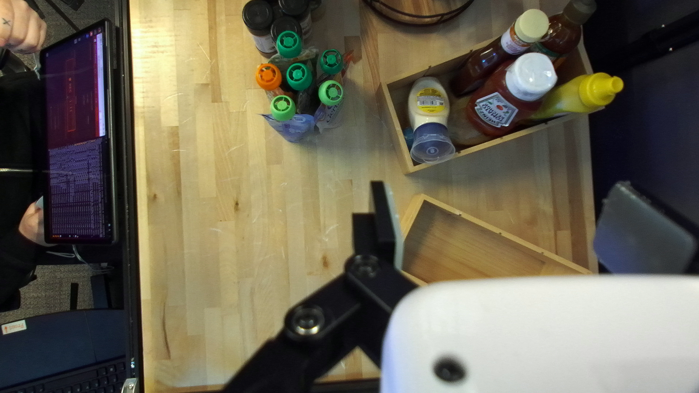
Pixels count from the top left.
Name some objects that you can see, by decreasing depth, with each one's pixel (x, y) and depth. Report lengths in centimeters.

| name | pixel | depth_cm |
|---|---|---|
| laptop | [89, 200] | 63.4 |
| wooden box | [442, 242] | 63.2 |
| wooden box | [393, 94] | 62.7 |
| mayonnaise bottle | [428, 103] | 57.5 |
| black capped spice jar | [258, 17] | 53.2 |
| black capped spice jar | [283, 23] | 53.2 |
| ketchup bottle | [564, 34] | 49.4 |
| green capped spice bottle | [330, 62] | 49.3 |
| green capped spice bottle | [331, 92] | 49.3 |
| green capped spice bottle | [283, 107] | 48.9 |
| green capped spice bottle | [299, 76] | 48.2 |
| orange capped spice bottle | [268, 76] | 48.0 |
| yellow mustard bottle | [585, 94] | 46.9 |
| ketchup bottle | [516, 90] | 45.9 |
| ketchup bottle | [532, 24] | 43.7 |

